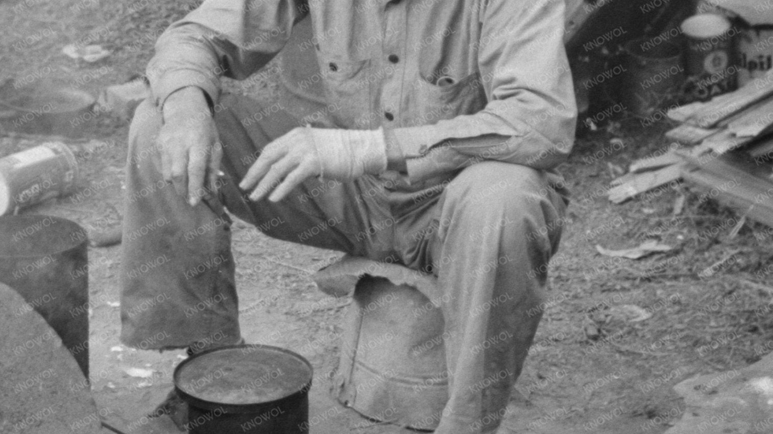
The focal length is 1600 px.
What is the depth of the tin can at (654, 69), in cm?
596.5
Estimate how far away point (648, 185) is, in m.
5.62
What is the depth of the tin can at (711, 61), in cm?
589.8
